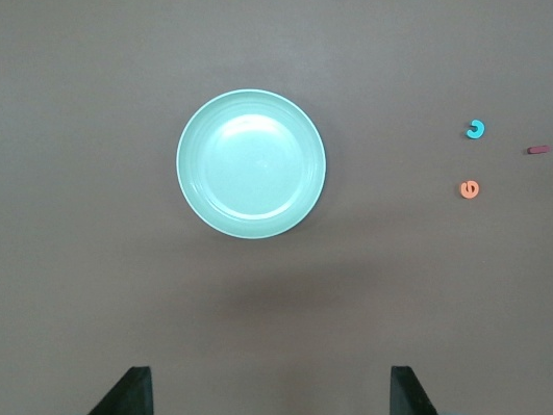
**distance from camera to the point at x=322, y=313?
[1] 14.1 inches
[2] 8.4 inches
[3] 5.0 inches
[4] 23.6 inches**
[4]

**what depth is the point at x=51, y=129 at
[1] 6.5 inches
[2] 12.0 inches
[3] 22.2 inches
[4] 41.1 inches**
[3]

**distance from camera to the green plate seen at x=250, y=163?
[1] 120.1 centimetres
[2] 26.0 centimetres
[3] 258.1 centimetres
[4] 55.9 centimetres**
[4]

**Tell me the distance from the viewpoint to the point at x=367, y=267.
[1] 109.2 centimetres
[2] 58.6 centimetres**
[2]

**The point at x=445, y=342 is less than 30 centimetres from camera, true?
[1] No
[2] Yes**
[1]

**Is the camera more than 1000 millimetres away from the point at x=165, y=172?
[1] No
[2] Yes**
[1]

